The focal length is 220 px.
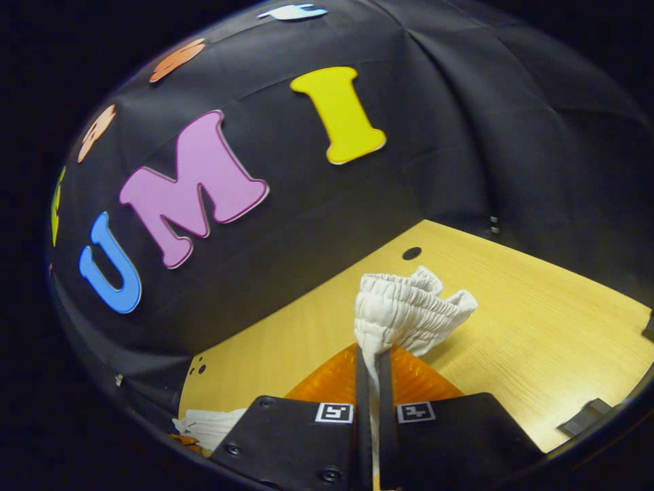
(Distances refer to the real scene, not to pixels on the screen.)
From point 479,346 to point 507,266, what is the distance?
189 millimetres

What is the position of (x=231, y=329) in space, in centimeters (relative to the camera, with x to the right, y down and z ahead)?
(-34.0, 31.2, 64.8)

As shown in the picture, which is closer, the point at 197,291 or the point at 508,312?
the point at 508,312

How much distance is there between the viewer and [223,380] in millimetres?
471

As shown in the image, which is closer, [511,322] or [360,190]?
[511,322]

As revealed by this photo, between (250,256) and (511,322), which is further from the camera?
(250,256)

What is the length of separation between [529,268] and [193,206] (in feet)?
2.438

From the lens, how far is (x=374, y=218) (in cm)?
60.9

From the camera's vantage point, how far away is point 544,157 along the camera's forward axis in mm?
331

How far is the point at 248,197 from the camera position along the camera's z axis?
0.503 m

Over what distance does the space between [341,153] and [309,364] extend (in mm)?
560

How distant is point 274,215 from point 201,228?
20.2cm

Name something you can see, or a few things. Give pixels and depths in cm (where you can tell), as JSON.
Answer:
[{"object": "trousers", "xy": [210, 423]}, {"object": "table", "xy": [547, 327], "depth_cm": 15.7}, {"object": "gathered elastic waist", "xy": [404, 310], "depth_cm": 13.0}]

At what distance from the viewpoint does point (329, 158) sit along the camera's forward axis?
512 mm

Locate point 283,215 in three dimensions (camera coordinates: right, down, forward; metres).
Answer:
(-0.114, -0.085, 0.545)

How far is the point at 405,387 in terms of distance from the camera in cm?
7.7

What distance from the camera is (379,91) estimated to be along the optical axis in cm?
45.7

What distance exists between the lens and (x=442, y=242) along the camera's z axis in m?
0.499
